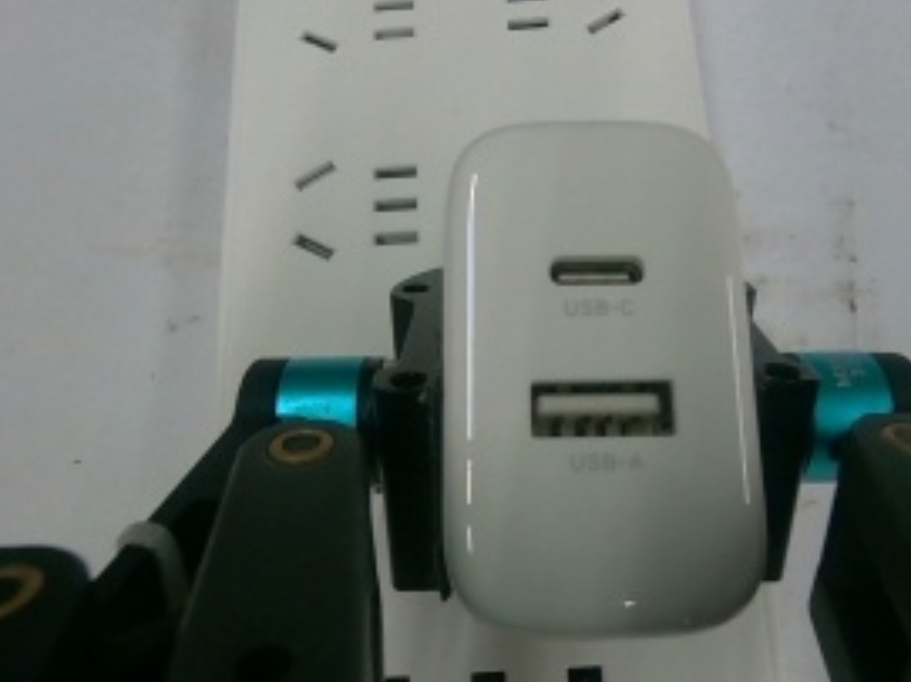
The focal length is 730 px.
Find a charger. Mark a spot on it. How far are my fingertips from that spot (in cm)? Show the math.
Where the fingertips would meet: pixel (565, 411), depth ≈ 11.2 cm
Charger: pixel (606, 377), depth ≈ 7.7 cm
Forward = object depth - fingertip depth = 7.7 - 11.2 = -3.5 cm
Right of the fingertips ≈ 0.2 cm
Down from the fingertips ≈ -0.6 cm
Total distance = √(forward² + right² + down²) = √((-3.5)² + 0.2² + (-0.6)²) = 3.6 cm
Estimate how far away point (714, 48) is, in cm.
16.7
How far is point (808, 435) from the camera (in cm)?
8.5
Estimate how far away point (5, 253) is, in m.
0.160
